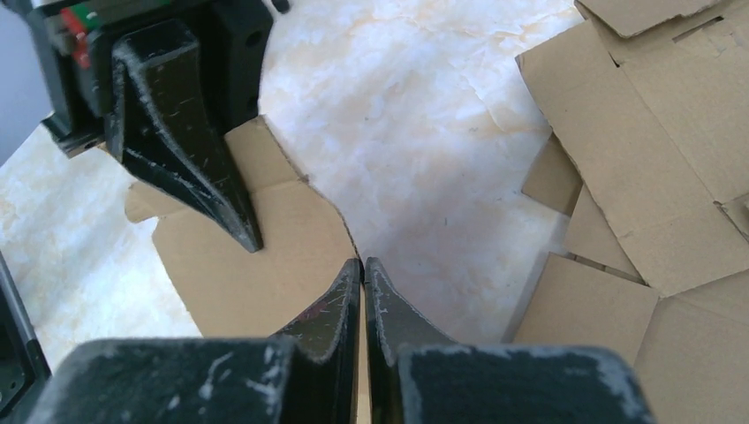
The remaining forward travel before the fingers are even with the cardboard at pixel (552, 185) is 109 mm.
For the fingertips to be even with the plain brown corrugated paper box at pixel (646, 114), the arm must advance 124 mm.
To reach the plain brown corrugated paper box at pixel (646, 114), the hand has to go right.
